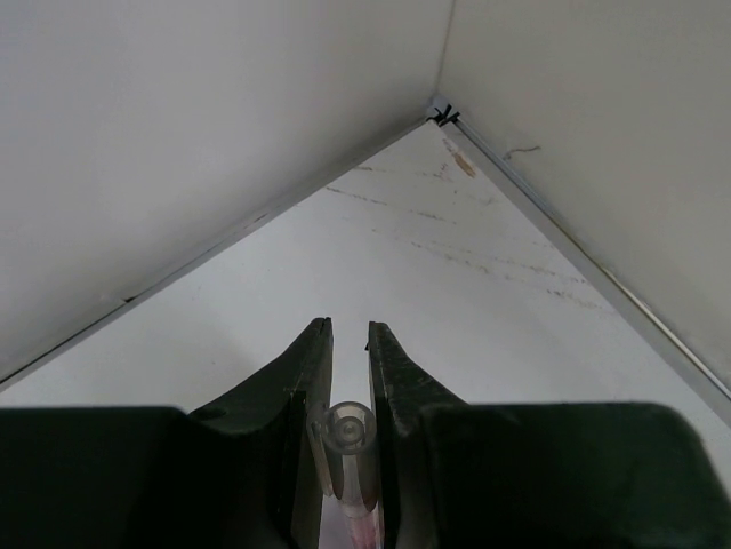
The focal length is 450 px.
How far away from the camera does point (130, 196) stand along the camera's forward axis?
1.030 ft

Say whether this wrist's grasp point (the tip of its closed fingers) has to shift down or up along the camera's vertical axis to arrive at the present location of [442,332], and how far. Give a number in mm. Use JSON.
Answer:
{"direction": "down", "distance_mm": 25}

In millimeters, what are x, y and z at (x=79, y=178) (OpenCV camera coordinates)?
(-181, -64, 277)

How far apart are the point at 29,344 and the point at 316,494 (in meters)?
0.356

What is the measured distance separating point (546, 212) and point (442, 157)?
110 mm

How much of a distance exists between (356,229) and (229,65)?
0.529 ft

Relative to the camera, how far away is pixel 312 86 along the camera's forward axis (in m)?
0.349

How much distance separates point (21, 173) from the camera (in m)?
0.249

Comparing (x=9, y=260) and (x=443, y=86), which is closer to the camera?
(x=9, y=260)

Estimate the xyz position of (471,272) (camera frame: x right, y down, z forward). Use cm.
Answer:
(8.8, -0.7, 38.3)

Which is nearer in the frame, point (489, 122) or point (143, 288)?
point (143, 288)

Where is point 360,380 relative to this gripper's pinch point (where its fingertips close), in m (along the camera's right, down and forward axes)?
(-0.001, 0.060, 0.196)

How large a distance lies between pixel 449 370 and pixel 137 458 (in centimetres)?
33.5

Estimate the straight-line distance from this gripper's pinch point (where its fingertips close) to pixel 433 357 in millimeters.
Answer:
218

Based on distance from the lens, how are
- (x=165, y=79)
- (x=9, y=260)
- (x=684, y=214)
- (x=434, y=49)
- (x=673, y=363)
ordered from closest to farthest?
(x=165, y=79)
(x=9, y=260)
(x=684, y=214)
(x=673, y=363)
(x=434, y=49)

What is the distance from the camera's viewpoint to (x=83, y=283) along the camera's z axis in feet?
1.149

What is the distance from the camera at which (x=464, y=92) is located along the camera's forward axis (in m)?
0.436

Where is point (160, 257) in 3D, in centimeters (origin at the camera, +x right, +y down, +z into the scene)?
(-18.0, -2.0, 38.3)

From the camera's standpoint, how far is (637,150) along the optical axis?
31.9 centimetres

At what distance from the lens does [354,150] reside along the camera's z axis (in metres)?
0.441

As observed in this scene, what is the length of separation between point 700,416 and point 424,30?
0.391m

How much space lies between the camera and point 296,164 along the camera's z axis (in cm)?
40.9

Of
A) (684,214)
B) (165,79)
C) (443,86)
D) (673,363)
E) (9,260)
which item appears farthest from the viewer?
(443,86)

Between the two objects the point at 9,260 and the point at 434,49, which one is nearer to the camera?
the point at 9,260

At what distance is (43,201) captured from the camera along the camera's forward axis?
0.272 metres

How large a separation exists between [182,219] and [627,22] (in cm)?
34.7

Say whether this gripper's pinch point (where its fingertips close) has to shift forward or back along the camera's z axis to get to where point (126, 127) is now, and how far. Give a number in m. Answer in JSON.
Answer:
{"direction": "forward", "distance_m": 0.120}
